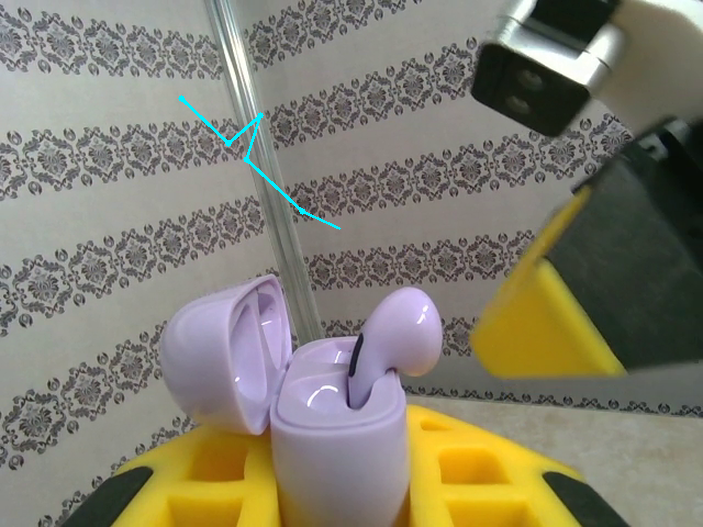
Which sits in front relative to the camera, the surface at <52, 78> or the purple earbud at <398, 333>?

purple earbud at <398, 333>

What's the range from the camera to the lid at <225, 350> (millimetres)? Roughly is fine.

60

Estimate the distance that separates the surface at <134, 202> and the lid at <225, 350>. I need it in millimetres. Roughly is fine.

595

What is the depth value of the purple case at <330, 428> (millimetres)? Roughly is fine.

56

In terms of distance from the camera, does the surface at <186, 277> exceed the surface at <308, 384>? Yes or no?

yes

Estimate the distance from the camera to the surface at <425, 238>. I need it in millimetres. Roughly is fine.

687

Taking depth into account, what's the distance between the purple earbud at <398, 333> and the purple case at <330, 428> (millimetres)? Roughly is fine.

19

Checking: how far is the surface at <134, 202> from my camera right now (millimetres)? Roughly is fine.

582

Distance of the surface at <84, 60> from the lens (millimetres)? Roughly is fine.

538

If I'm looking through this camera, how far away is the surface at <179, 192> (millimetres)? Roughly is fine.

644

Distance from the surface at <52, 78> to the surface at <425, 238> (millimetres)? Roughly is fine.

539

